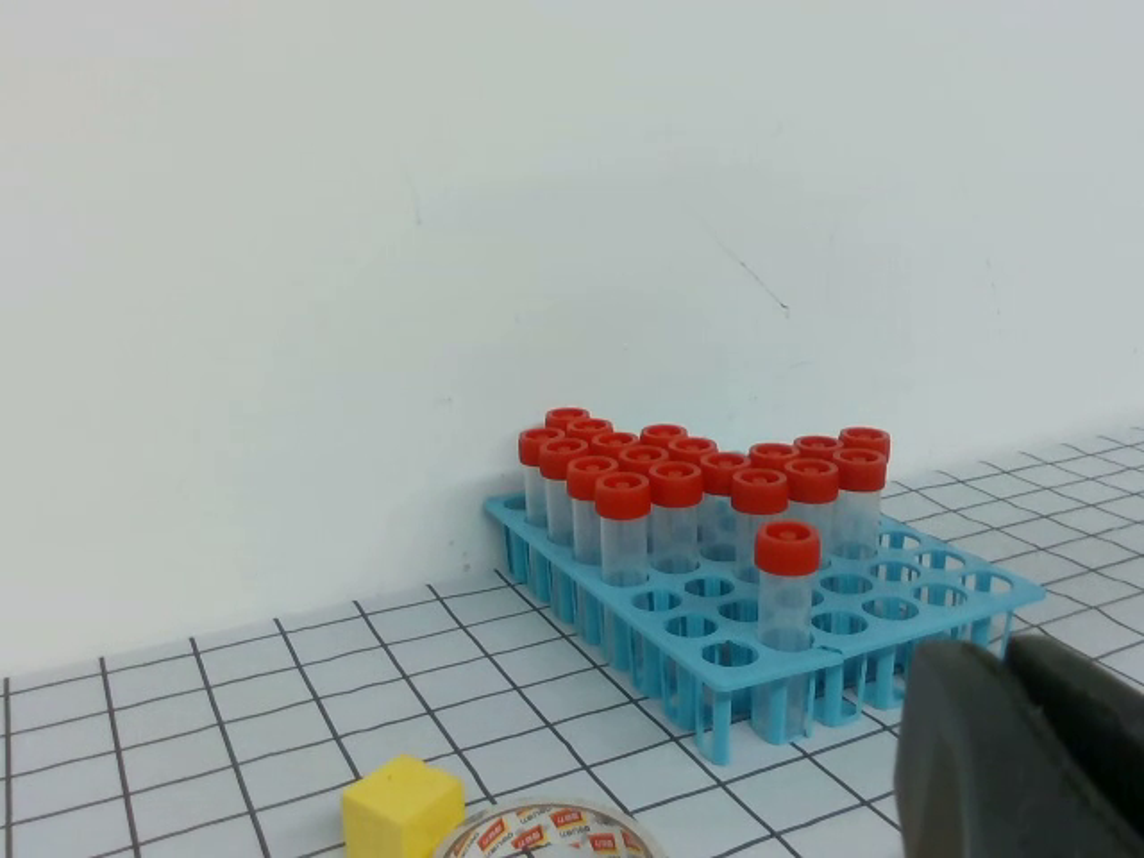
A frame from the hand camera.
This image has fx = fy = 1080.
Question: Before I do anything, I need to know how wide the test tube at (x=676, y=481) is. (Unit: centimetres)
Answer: It's about 2.6 centimeters across.

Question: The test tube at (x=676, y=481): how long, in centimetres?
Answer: It comes to about 6.1 centimeters.

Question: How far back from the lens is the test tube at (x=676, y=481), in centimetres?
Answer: Roughly 57.2 centimeters.

